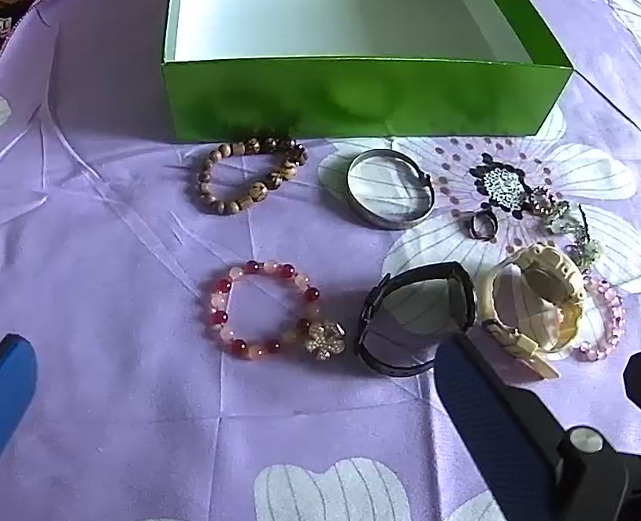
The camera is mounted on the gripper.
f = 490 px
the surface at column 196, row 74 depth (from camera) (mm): 255
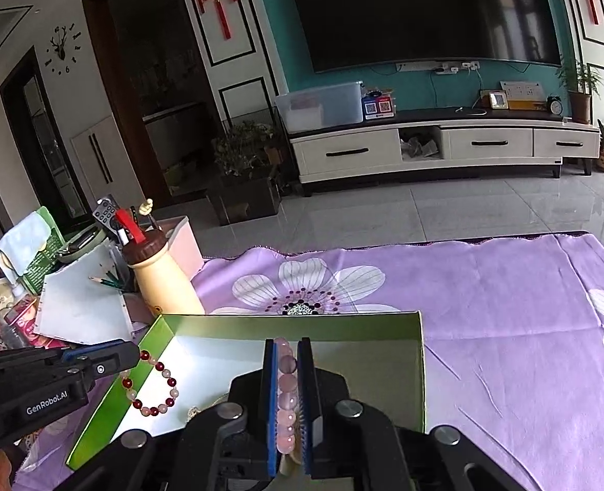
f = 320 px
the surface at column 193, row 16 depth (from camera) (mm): 1621
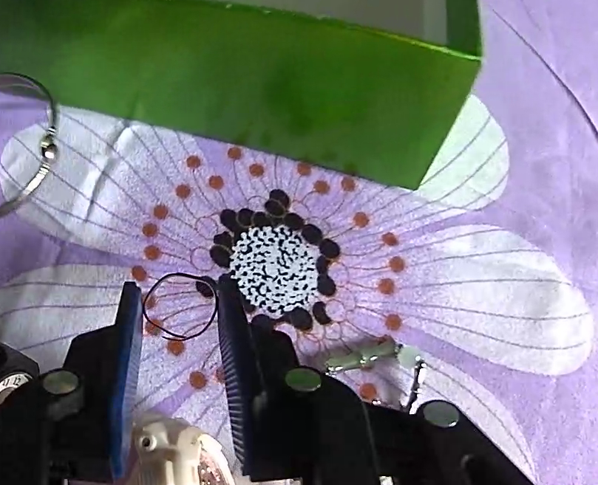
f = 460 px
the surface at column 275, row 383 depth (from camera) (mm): 82
